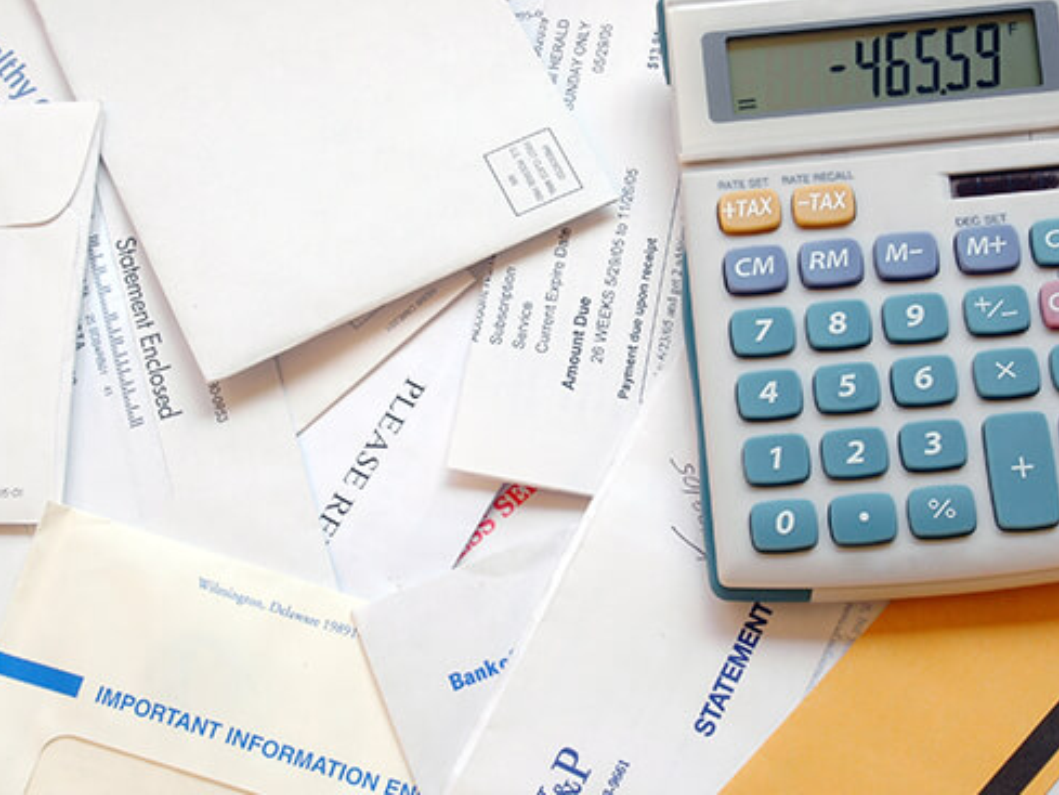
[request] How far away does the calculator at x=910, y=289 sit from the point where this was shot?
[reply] 0.487 meters
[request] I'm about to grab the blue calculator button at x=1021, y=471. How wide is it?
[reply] 0.018 meters
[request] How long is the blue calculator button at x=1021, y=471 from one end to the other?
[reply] 0.031 meters
